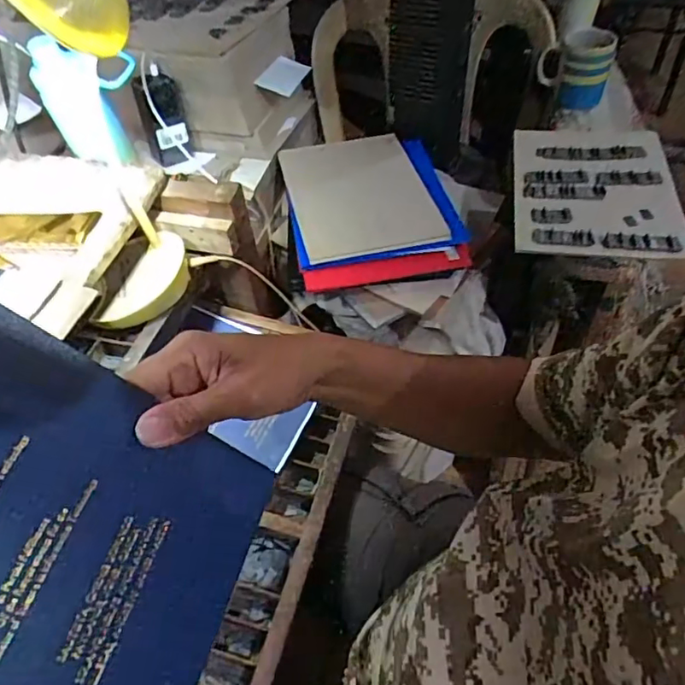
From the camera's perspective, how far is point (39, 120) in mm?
890

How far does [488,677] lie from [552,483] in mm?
141

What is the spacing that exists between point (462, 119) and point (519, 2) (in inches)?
11.29

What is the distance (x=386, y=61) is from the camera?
1.104 m

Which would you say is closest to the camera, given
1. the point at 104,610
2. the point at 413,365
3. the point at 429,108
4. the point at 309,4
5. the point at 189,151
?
the point at 104,610

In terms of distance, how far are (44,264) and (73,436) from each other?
14.76 inches

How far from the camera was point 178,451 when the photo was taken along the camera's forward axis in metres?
0.345

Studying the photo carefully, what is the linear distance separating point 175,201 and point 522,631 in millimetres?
590

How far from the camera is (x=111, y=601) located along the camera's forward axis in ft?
1.000

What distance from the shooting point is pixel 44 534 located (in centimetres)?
28.8

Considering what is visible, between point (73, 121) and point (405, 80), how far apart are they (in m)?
0.685

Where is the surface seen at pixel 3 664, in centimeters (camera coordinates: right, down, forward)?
(-16.4, 15.5, 26.7)

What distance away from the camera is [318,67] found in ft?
3.617

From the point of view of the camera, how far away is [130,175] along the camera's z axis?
0.675 metres

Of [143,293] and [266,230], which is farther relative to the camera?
[266,230]

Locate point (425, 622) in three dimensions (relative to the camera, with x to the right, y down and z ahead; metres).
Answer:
(0.061, 0.205, 0.405)

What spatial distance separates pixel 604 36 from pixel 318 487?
781mm

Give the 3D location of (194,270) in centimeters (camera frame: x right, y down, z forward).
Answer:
(-18.5, -9.0, 68.8)

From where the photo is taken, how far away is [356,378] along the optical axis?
40.7cm

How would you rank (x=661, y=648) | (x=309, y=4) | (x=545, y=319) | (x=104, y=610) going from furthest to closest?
(x=309, y=4) → (x=545, y=319) → (x=104, y=610) → (x=661, y=648)

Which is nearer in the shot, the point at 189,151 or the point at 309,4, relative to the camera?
the point at 189,151

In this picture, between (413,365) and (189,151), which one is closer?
(413,365)

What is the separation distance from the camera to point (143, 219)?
0.641 m
